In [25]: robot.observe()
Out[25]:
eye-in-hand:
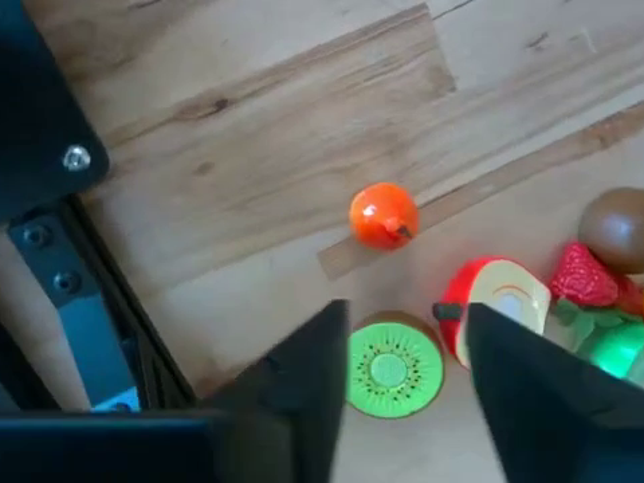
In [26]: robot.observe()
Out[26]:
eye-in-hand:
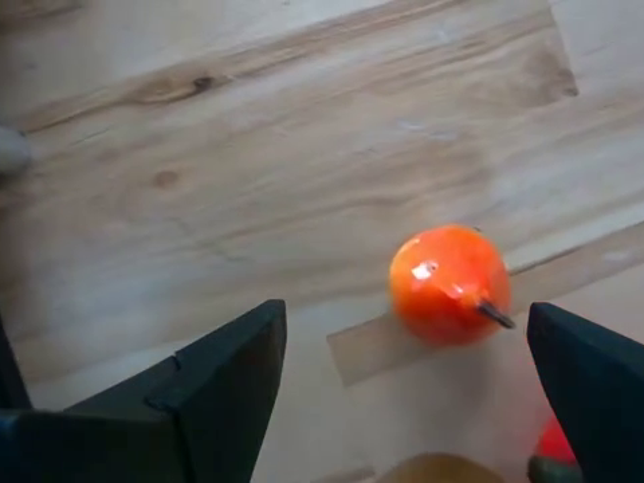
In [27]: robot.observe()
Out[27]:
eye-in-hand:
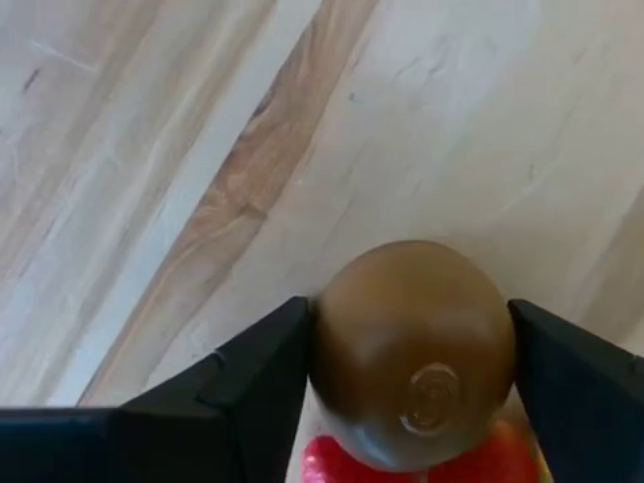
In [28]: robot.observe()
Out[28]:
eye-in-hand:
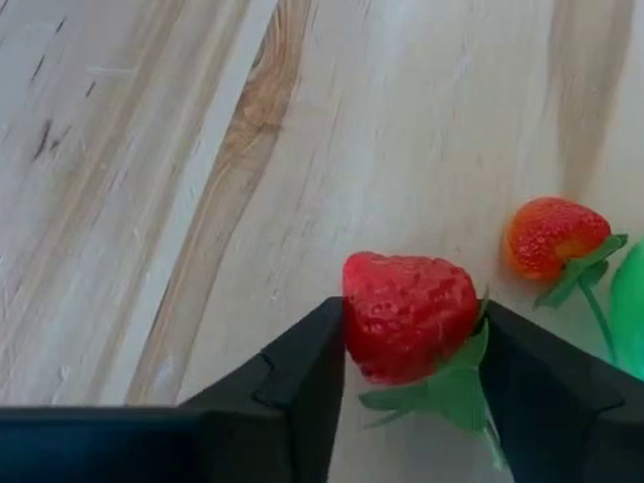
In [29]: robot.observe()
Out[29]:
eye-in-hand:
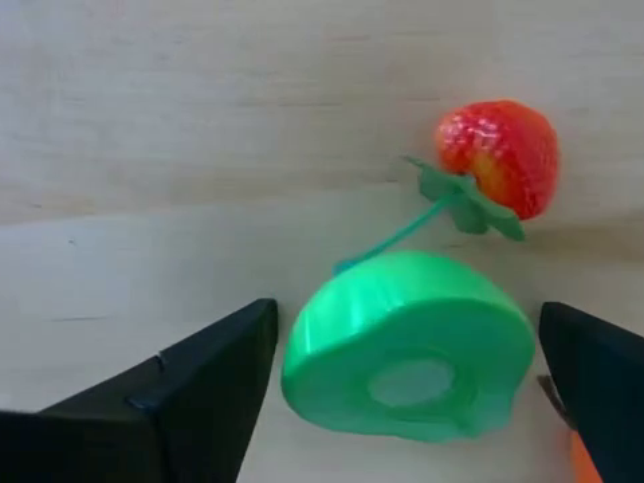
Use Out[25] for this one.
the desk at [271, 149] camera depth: 8.0 in.
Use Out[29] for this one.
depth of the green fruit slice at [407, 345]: 3.4 in.
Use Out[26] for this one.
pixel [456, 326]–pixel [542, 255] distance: 1.7 in.
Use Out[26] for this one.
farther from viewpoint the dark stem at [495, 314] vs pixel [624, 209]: Pixel [624, 209].
